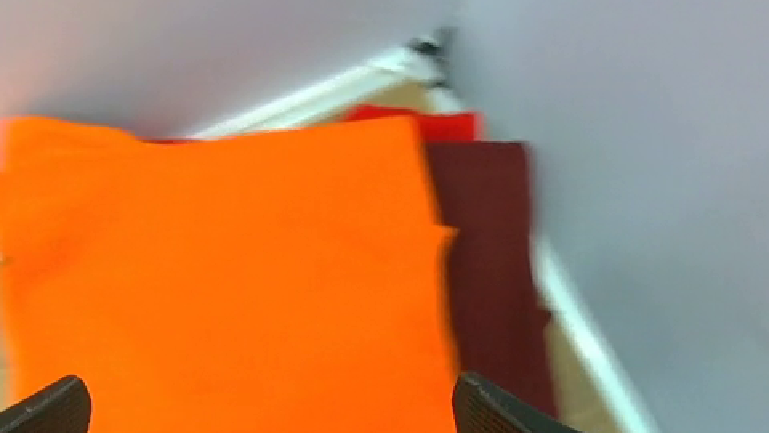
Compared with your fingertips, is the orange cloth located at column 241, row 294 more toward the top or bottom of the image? top
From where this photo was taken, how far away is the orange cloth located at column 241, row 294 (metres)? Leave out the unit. 0.320
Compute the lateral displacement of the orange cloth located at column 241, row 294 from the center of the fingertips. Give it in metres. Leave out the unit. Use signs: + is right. -0.019
